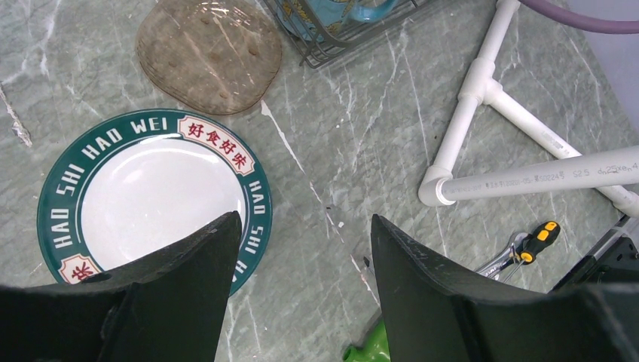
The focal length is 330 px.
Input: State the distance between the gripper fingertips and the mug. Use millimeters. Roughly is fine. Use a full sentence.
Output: The mug is located 263mm from the end effector's fingertips.
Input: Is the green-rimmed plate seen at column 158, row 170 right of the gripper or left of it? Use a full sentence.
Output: From the hand's current position, the green-rimmed plate is to the left.
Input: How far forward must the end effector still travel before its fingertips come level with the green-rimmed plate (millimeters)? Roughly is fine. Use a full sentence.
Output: Moving straight along its axis, the tool tip reaches the level of the green-rimmed plate after 130mm.
